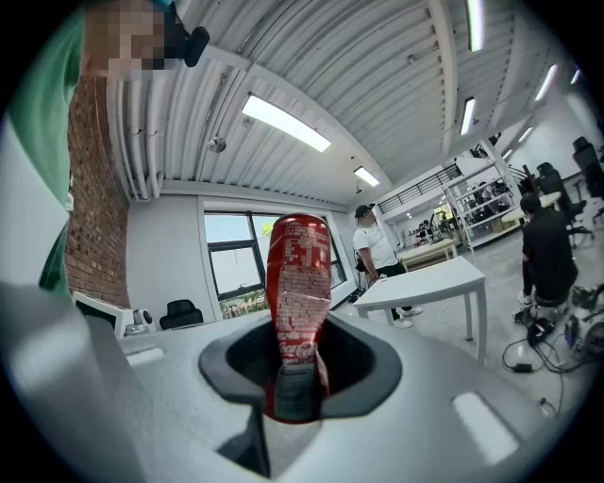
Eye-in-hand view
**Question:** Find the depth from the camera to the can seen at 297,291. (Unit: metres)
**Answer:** About 0.093 metres

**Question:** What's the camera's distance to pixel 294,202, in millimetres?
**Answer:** About 3321 millimetres

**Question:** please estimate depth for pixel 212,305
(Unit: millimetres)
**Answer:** About 1634 millimetres

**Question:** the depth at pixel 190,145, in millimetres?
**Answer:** About 1305 millimetres

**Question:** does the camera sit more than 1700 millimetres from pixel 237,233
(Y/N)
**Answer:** Y

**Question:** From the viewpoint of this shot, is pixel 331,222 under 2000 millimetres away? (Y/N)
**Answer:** N

